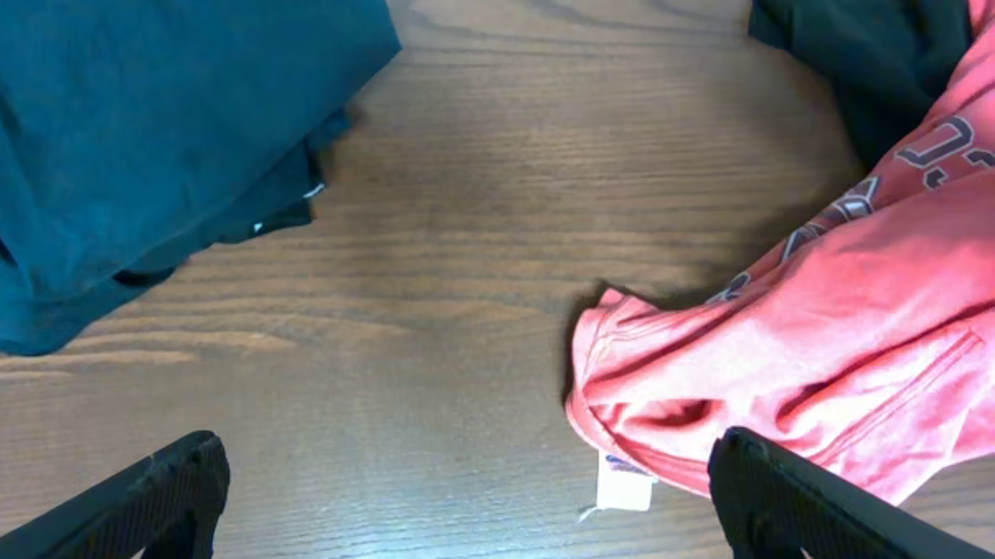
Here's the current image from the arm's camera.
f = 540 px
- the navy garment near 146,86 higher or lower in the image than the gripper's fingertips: higher
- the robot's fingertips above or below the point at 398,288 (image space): below
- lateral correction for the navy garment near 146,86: left
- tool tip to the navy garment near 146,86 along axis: 0.218 meters
